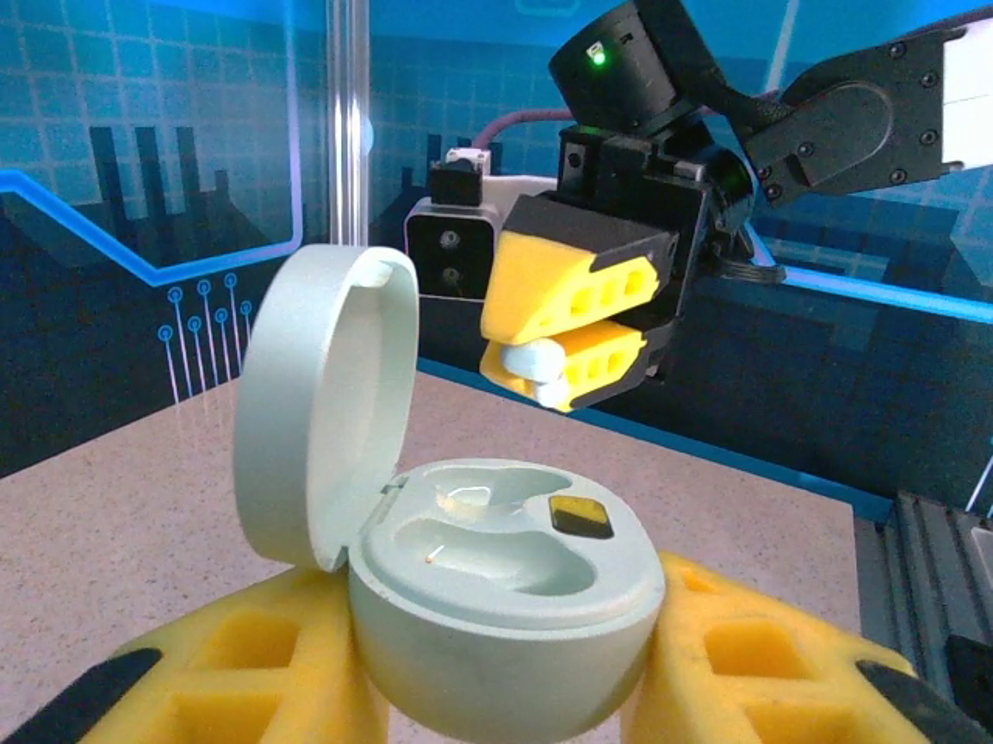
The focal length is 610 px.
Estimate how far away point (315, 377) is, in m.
0.065
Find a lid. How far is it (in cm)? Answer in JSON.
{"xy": [304, 515], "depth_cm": 6.9}
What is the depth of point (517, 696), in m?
0.068
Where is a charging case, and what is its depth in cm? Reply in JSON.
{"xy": [518, 611], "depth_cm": 6.7}
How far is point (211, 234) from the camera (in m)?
0.672
